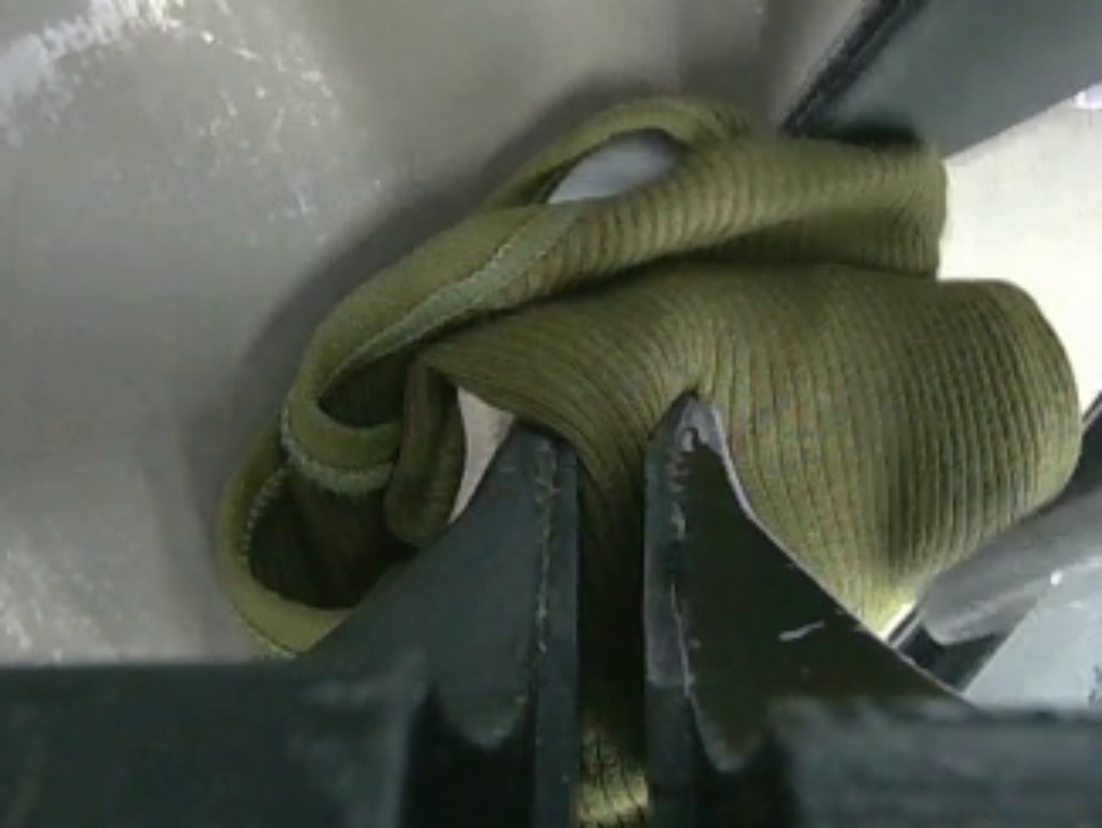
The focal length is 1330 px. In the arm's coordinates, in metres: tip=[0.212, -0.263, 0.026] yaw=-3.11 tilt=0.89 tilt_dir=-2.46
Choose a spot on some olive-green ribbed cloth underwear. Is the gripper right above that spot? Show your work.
Olive-green ribbed cloth underwear: pixel (903, 405)
Spot straight below the gripper: (507, 378)
Error right in the picture: about 0.031 m
Error up in the picture: about -0.001 m
Picture right, in the arm's axes = (cos(yaw), sin(yaw)) = (cos(-3.11), sin(-3.11)) = (-1.000, -0.032)
Picture up, in the arm's axes = (-sin(yaw), cos(yaw)) = (0.032, -1.000)
Move = error right * picture right + error up * picture up = 0.031 * (-1.000, -0.032) + (-0.001) * (0.032, -1.000) = (-0.031, 0.000) m
New position = tip + move = (0.212, -0.263) + (-0.031, 0.000) = (0.181, -0.263) m
Distance to move = sqrt((-0.031)^2 + 0.000^2) = 0.031 m
Lined up (within 0.02 m)? 0.031 >= 0.02, so no
